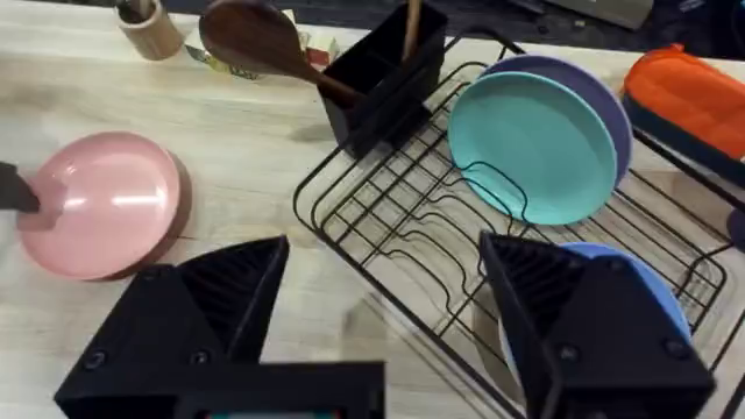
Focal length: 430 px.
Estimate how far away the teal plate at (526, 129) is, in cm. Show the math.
Actual size ≈ 17.3 cm
Edge pixels: (453, 109), (612, 188)
Apparent size = √((612 − 453)² + (188 − 109)²) = 178 px
Distance from the camera = focal length × actual size ÷ apparent size = 430 × 17.3 ÷ 178 = 41.8 cm
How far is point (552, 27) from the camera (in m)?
1.71
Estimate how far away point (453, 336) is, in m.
0.45
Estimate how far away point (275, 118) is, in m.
0.54
